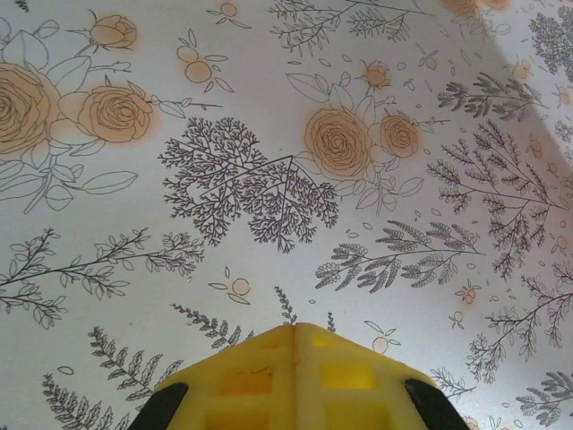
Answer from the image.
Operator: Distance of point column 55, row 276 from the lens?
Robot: Looks like 126 millimeters.
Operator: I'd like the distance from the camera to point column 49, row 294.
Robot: Depth: 124 millimeters.
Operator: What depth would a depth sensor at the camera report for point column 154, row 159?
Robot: 149 millimeters from the camera.
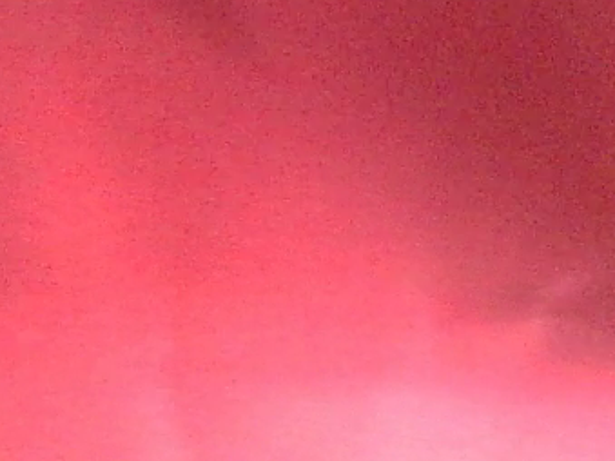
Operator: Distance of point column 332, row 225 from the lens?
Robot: Looks like 109 millimeters.
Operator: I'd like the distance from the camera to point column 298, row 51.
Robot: Depth: 100 millimeters.
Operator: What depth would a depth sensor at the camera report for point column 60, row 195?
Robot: 106 millimeters from the camera.
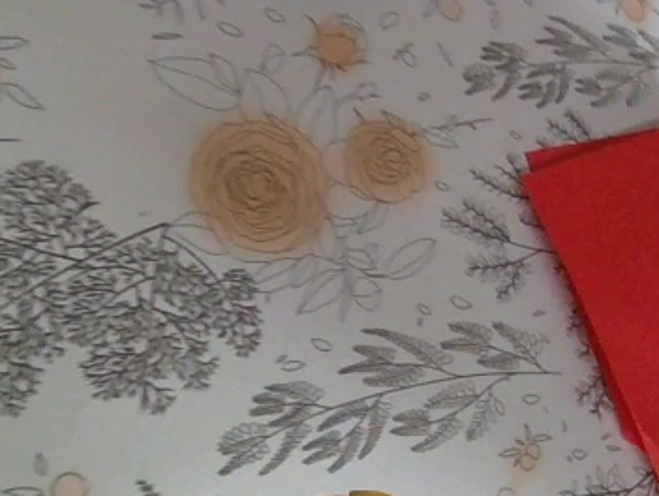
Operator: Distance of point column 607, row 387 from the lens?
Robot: Looks like 235 millimeters.
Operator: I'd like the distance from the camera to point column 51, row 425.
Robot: Depth: 167 millimeters.
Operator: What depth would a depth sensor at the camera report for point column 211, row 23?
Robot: 211 millimeters from the camera.
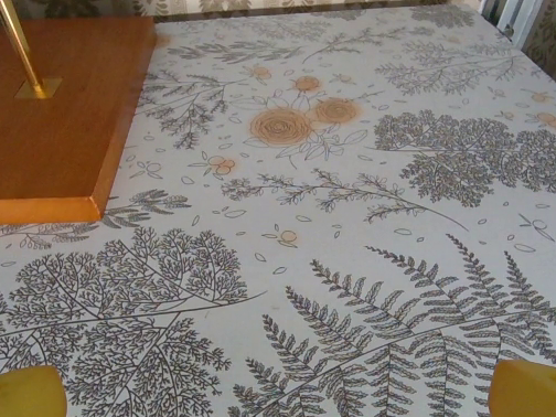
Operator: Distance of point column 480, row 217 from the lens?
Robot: Looks like 230 millimeters.
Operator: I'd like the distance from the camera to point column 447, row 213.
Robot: Depth: 232 millimeters.
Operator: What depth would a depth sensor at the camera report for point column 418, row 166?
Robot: 258 millimeters from the camera.
